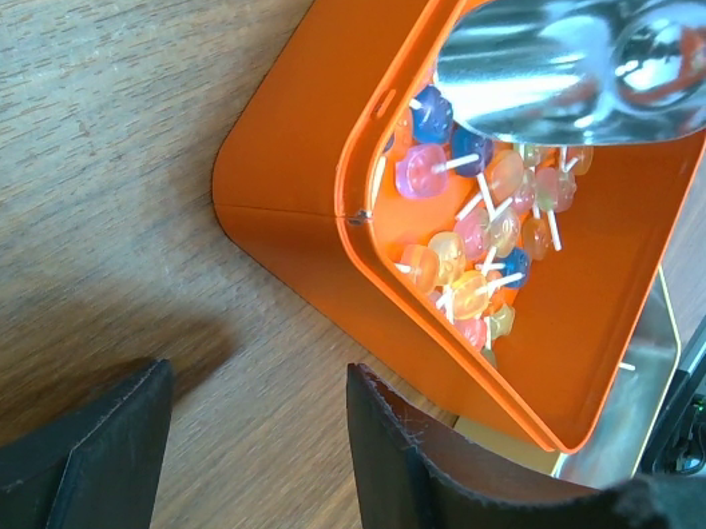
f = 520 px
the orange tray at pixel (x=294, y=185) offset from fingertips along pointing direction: 1.4 cm
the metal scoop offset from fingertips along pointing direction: 7.9 cm
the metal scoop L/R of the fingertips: Right
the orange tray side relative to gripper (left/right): Right
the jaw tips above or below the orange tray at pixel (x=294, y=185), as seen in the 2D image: Below
